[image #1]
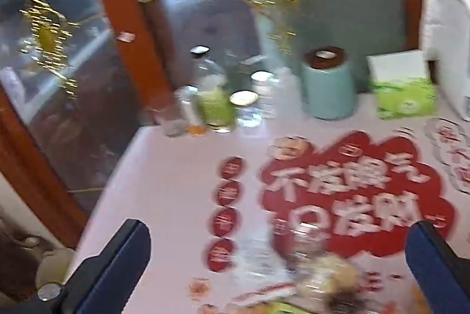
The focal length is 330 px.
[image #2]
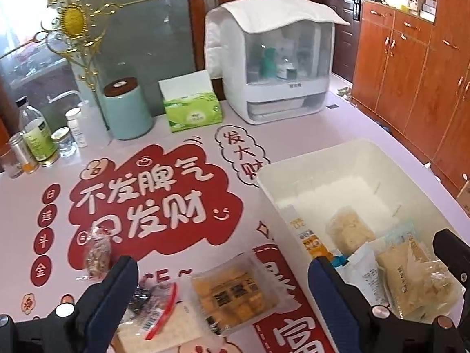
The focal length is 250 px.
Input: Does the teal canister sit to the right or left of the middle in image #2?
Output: left
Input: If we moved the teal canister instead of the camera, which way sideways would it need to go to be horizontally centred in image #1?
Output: left
